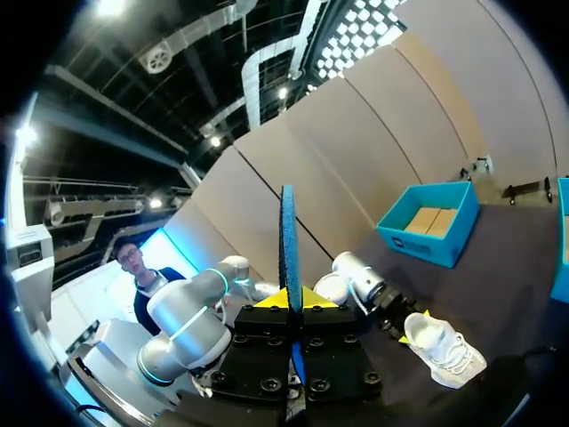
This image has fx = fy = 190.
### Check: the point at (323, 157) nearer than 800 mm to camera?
No.

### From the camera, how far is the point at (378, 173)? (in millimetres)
The depth is 1886 mm.

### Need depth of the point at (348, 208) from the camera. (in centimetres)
It's roughly 196.5 cm from the lens.

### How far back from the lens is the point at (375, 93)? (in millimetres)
Close to 1570 mm.

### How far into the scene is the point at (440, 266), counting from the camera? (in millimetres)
The point at (440, 266) sits about 497 mm away.

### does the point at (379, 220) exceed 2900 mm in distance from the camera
No.

